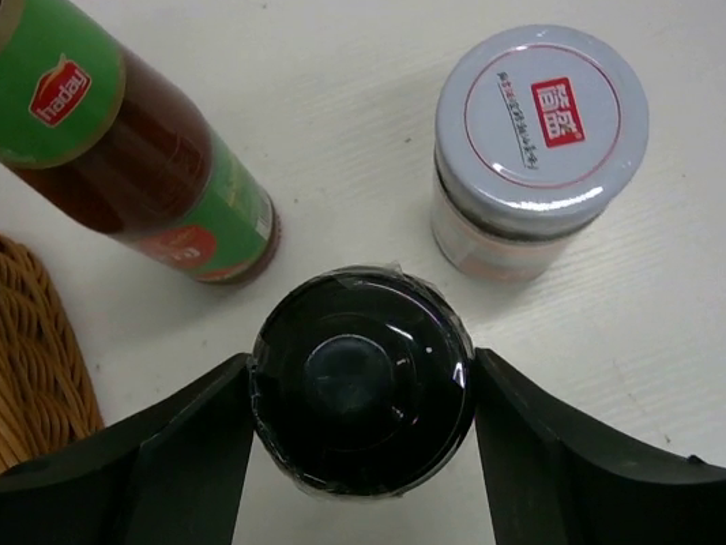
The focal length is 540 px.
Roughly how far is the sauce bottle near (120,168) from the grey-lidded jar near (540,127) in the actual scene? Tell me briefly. They're about 11.6 cm apart.
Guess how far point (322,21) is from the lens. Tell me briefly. That's 28.0 cm.
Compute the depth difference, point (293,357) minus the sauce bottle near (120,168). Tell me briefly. -2.1 cm, approximately.
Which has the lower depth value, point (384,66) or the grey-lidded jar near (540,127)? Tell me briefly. The grey-lidded jar near (540,127), I think.
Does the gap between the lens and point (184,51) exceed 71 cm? no
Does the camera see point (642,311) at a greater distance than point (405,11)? no
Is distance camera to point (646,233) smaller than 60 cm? yes
